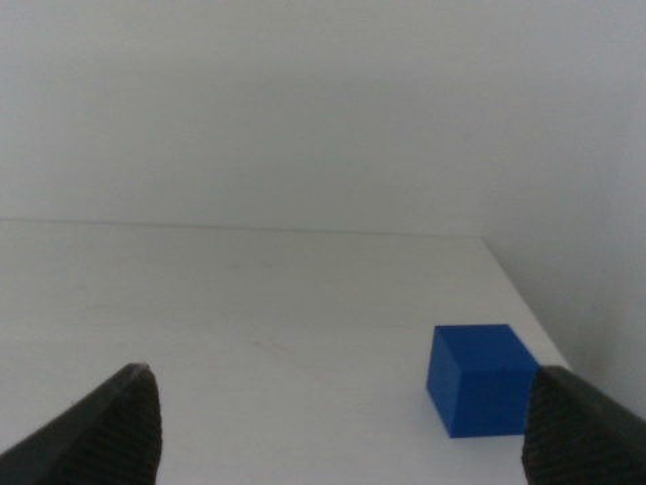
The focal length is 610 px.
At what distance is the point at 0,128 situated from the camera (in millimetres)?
620

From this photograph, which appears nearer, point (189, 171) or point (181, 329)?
point (181, 329)

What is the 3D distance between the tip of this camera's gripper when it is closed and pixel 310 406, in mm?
292

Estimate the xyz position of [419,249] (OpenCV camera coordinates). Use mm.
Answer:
(102, 8, 645)

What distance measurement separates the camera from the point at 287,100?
0.614 meters

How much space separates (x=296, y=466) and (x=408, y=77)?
15.85 inches

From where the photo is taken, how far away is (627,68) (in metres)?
0.610

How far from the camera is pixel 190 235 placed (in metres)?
0.645

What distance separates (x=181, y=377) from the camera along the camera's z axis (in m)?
0.420

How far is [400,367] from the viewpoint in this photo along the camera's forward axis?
0.447m

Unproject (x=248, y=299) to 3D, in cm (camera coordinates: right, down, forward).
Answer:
(-6.5, 5.0, 52.6)

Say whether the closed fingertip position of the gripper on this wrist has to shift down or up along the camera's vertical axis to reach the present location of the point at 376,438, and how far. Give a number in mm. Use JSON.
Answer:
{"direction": "down", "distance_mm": 89}

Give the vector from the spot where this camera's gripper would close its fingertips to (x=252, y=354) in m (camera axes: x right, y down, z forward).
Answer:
(-0.057, 0.052, 0.331)

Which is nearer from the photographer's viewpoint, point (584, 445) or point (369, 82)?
point (584, 445)

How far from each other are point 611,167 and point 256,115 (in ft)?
1.240

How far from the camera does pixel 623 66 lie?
610 mm

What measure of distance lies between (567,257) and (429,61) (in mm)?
274

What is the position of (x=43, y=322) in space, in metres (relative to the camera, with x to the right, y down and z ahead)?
(-0.217, 0.062, 0.474)

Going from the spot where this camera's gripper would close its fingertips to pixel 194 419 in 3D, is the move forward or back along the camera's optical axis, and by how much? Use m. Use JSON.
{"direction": "forward", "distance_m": 0.263}

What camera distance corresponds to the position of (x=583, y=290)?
0.709m

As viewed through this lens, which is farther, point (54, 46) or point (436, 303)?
point (54, 46)

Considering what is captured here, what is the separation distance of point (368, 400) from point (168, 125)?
0.363 metres

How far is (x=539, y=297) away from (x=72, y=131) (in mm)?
545

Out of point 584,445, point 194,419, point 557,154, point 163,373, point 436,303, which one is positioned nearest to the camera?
point 584,445

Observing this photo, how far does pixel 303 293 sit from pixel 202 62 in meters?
0.249

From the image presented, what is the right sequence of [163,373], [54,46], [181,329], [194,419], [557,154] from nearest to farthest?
1. [194,419]
2. [163,373]
3. [181,329]
4. [54,46]
5. [557,154]

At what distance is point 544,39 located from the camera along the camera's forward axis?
0.597 metres
